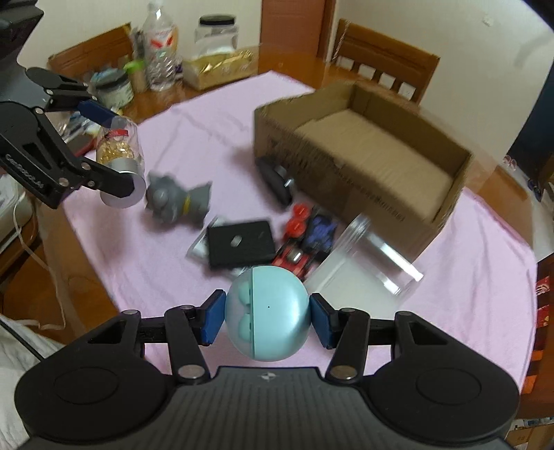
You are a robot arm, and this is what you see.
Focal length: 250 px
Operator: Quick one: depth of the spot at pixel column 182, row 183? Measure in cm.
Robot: 31 centimeters
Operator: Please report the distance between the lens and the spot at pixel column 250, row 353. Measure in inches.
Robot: 5 inches
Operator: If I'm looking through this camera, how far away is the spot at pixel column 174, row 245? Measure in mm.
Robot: 263 millimeters
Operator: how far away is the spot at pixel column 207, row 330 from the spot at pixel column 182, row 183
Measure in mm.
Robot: 253 millimeters
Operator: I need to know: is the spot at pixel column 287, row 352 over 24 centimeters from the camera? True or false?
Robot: false
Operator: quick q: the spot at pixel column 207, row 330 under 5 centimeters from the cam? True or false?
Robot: false
